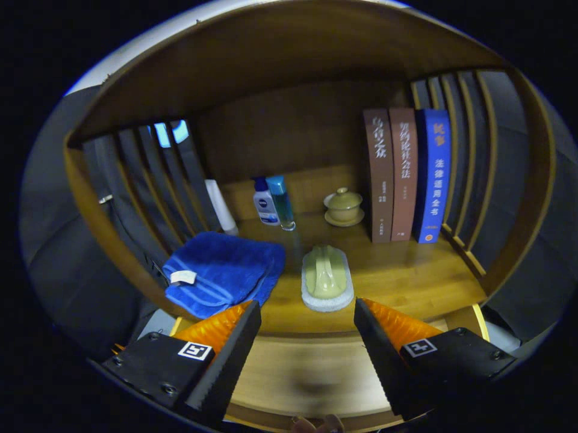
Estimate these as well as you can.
Nearer to camera: the surface at (288, 308), or the surface at (224, 346)?
The surface at (224, 346).
Which is nearest the camera out of the surface at (451, 119) and the surface at (338, 171)?
The surface at (451, 119).
Tell me the distance from the viewpoint to the surface at (379, 343).
Approximately 7.3 centimeters.
